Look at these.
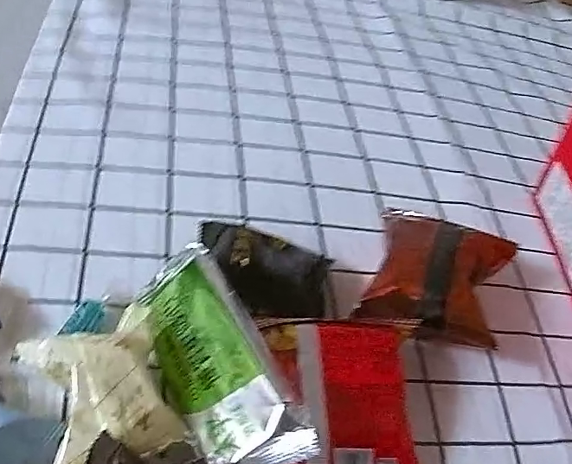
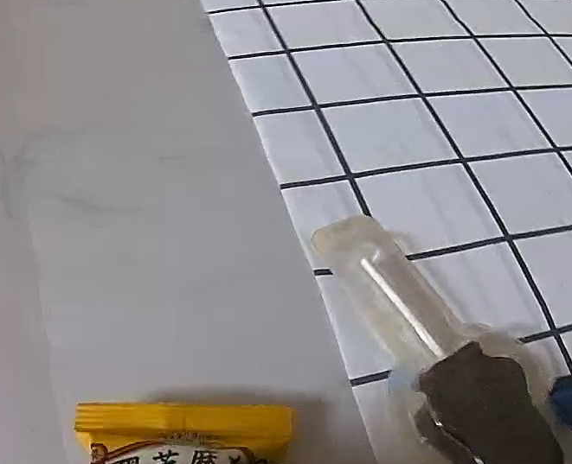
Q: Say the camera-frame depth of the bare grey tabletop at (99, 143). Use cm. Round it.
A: 24 cm
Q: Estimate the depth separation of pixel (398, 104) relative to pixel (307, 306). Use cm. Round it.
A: 6 cm
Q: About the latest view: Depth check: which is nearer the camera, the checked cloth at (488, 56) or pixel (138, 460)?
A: pixel (138, 460)
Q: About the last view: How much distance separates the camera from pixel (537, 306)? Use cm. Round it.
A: 21 cm
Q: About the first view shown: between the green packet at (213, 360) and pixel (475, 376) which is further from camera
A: pixel (475, 376)
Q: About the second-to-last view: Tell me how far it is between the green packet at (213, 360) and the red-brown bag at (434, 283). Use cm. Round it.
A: 13 cm
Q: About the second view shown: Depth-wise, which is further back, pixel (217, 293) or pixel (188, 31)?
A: pixel (188, 31)
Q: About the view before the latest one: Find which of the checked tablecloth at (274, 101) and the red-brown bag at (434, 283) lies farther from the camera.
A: the checked tablecloth
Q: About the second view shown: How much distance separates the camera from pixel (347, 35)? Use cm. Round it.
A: 29 cm
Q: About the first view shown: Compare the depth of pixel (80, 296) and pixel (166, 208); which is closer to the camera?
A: pixel (80, 296)
